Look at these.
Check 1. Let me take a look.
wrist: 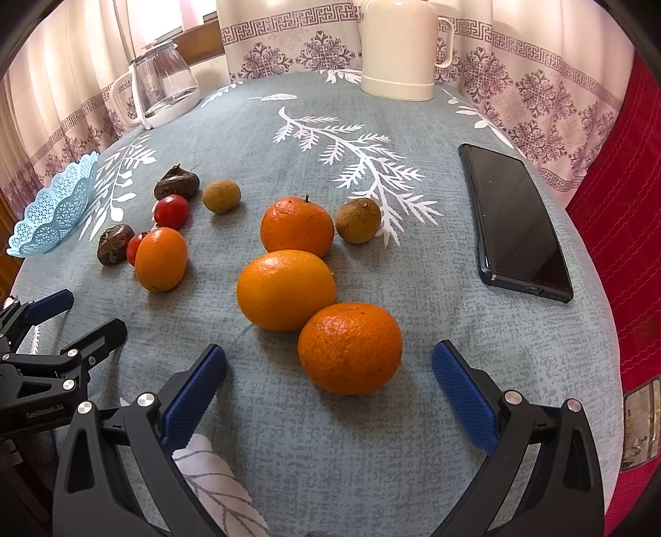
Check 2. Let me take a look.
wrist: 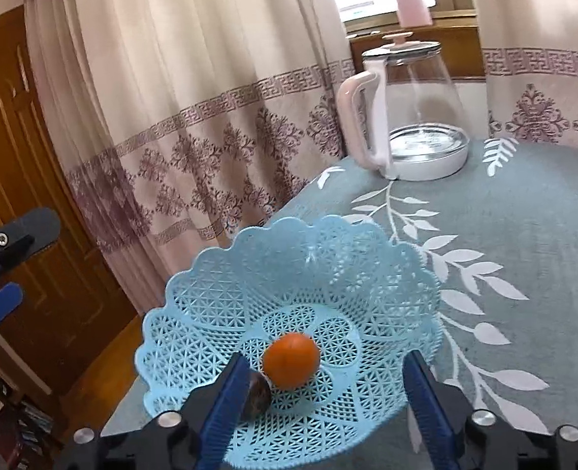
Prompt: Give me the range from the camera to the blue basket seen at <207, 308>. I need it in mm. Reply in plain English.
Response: The depth is 265 millimetres.

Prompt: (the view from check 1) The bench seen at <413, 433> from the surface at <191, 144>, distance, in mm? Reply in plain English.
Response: The distance is about 369 millimetres.

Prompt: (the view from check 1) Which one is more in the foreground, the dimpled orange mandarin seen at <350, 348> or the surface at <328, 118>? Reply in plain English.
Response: Looks like the dimpled orange mandarin seen at <350, 348>.

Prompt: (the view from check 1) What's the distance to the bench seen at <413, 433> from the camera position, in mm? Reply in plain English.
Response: Looks like 84 millimetres.

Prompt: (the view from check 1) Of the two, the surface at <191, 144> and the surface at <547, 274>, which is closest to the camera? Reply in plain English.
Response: It's the surface at <547, 274>.

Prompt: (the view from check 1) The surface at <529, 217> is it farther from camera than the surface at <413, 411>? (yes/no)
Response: Yes

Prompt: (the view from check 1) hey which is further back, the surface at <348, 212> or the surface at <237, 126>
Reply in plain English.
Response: Farther: the surface at <237, 126>

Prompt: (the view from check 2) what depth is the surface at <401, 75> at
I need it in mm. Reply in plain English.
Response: Close to 352 millimetres.

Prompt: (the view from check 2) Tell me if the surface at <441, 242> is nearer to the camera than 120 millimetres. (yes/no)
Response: No

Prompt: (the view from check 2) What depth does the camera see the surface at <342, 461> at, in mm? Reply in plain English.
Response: Roughly 148 millimetres.

